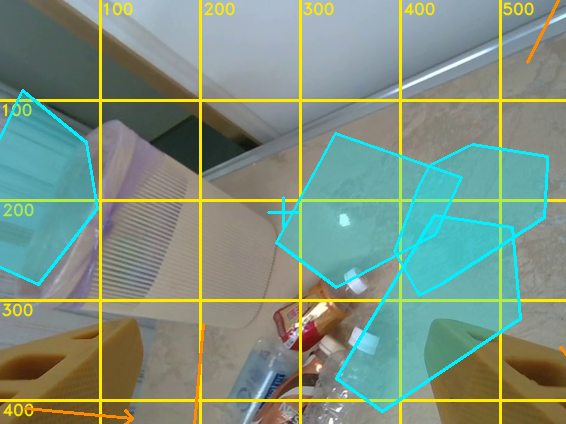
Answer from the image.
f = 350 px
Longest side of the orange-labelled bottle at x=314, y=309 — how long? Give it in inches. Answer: 5.2
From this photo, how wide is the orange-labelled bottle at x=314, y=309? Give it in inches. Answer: 2.3
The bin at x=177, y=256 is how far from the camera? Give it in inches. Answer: 17.7
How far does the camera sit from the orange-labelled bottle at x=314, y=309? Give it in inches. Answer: 16.8
